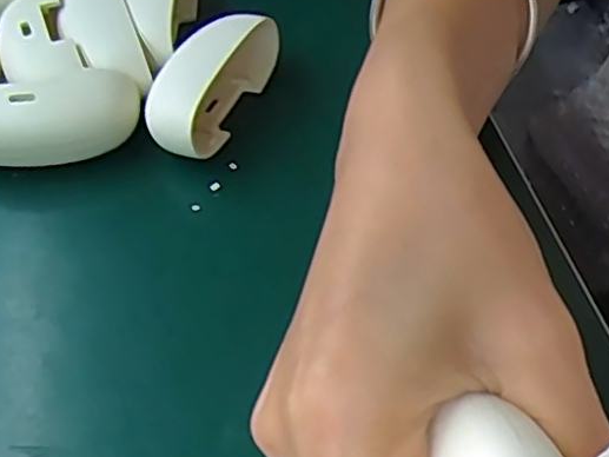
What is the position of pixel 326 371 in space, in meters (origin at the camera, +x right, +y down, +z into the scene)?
(0.004, 0.026, 0.130)

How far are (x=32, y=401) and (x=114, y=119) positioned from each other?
0.10m

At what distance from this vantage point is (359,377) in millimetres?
128

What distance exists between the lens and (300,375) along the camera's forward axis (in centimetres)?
13.4

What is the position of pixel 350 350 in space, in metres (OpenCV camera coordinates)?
(0.008, 0.022, 0.131)

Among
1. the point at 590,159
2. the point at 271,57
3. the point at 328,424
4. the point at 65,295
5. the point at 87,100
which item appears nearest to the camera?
the point at 328,424

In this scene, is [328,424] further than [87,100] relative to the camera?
No

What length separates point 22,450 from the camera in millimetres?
196

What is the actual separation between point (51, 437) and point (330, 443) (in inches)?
4.18

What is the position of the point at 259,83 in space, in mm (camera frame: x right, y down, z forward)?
(-17, -57, 288)

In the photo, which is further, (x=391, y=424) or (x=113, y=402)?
(x=113, y=402)

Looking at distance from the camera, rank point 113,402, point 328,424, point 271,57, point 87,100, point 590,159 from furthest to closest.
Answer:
point 590,159 → point 271,57 → point 87,100 → point 113,402 → point 328,424

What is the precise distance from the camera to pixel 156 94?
0.853ft

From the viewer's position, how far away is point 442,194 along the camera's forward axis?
6.02 inches

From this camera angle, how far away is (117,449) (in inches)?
7.64

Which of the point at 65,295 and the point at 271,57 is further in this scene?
the point at 271,57

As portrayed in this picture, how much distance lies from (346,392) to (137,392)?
0.10 meters

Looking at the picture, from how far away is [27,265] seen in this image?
23.8 centimetres

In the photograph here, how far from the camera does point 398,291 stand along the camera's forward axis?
0.14 m

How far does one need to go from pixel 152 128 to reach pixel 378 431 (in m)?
0.16

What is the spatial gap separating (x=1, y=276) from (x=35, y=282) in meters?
0.01

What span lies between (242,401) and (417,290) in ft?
0.28

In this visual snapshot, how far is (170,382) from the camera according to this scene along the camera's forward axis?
207 mm
